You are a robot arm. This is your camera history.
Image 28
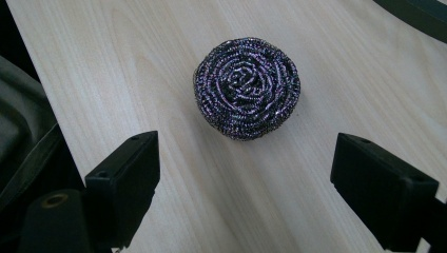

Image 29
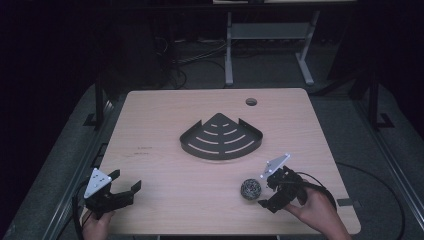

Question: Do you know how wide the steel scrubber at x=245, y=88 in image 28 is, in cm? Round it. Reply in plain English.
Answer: I'd put it at 6 centimeters.

